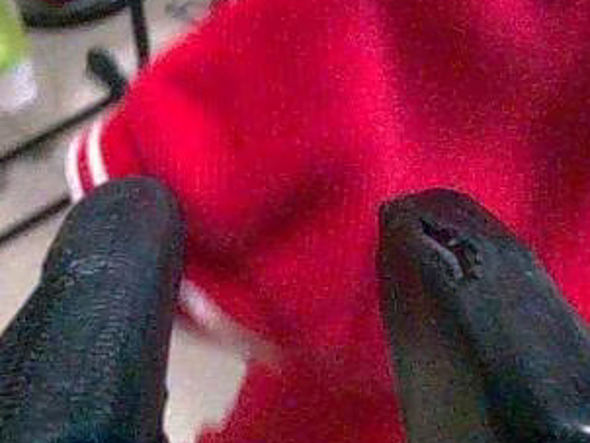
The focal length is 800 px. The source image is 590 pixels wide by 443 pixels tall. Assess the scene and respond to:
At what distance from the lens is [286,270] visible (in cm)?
10.7

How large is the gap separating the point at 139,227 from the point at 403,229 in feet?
0.09

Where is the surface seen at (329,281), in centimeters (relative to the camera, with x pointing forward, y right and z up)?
(10.7, 0.4, -0.8)

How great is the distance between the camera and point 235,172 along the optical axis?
0.10m

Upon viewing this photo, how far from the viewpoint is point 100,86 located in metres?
1.21

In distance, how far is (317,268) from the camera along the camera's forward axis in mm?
107

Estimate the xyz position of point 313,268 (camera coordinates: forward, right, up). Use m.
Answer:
(0.107, 0.002, -0.006)

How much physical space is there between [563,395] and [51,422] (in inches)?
1.51

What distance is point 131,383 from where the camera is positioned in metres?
0.06

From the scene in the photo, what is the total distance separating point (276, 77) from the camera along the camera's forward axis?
0.10 metres

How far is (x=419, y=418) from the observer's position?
3.29 inches

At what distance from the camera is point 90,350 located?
6.3cm

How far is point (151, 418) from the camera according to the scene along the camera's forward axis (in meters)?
0.07

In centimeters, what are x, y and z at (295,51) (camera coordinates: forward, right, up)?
(9.7, 0.0, 2.1)
